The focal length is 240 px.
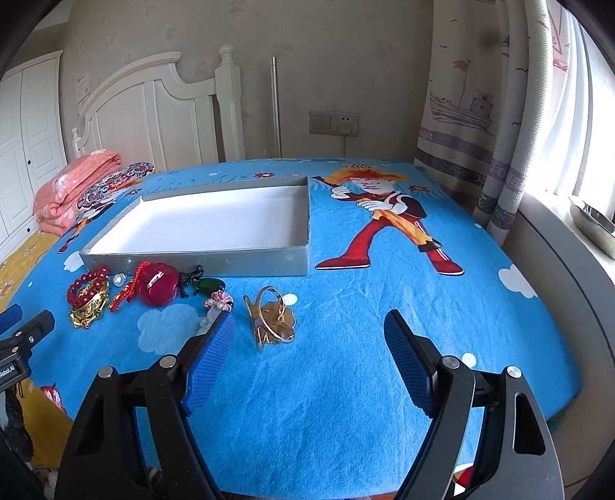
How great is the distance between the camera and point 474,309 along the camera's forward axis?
6.56 inches

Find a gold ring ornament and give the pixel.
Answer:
(271, 317)

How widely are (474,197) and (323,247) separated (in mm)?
425

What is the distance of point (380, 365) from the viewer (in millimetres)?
138

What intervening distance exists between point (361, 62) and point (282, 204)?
67.5 centimetres

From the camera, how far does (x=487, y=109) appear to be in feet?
1.083

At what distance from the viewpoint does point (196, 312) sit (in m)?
0.176

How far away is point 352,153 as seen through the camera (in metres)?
0.795

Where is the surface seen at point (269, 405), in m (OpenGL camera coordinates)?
(-0.024, -0.089, -0.118)

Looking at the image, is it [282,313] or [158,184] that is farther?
[158,184]

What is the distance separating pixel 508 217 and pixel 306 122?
2.401 ft

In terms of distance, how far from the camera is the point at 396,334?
0.308 feet

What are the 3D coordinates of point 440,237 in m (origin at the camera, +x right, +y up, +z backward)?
(0.159, 0.021, -0.256)

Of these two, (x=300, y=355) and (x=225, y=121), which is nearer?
(x=300, y=355)

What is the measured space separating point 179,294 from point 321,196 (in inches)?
9.58

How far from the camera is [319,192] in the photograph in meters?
0.362

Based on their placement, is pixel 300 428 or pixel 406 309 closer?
pixel 300 428

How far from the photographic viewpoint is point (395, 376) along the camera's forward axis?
5.12 inches
